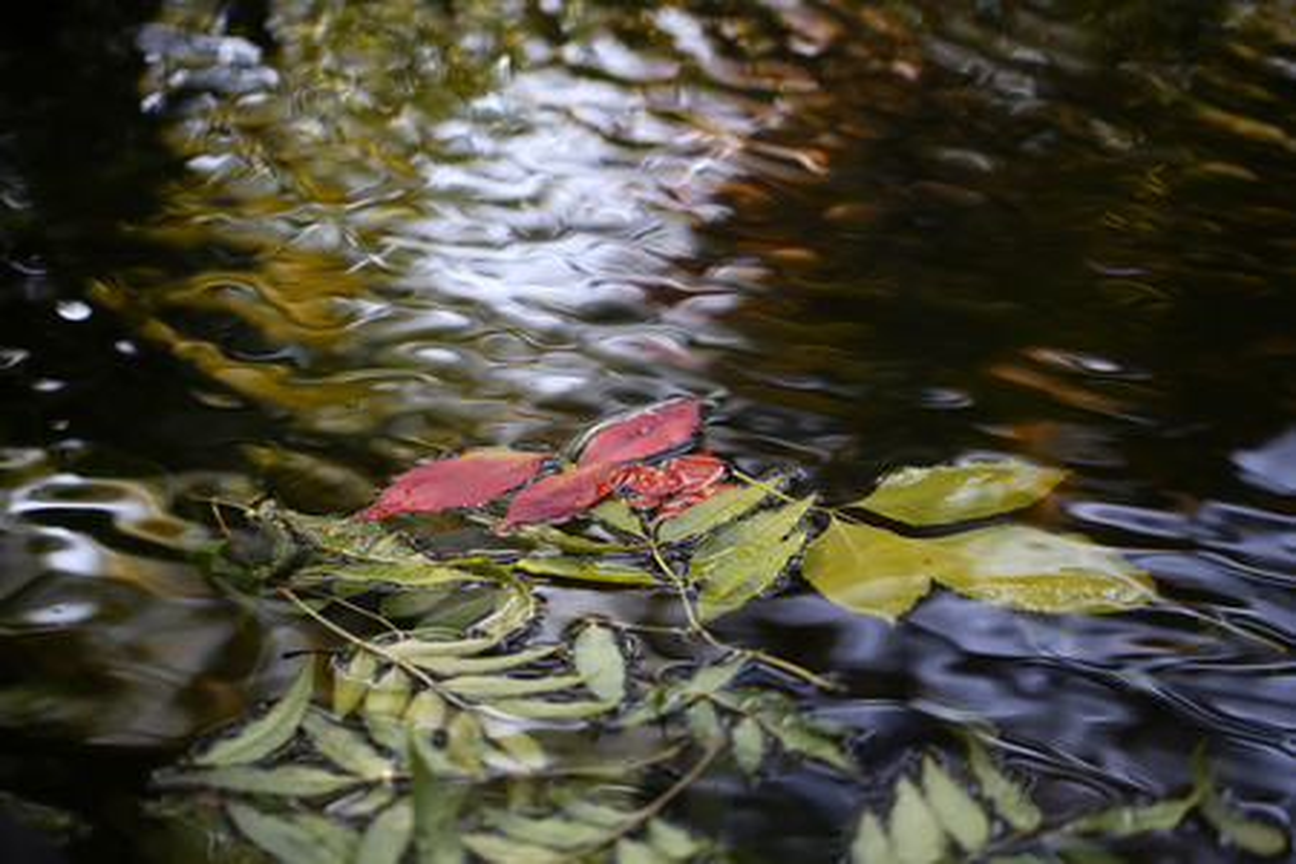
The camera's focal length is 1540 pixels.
Depth estimate for the red leaf @ (456, 482), please. I need it in inches.
Answer: It's about 21.1 inches away.
The floating leaf @ (1041, 571) — how long is it? I need it in inches.
Answer: 2.9 inches end to end.
How long is the pair of red leaves @ (568, 485) in actual size? I need it in inches.
Answer: It comes to about 4.9 inches.
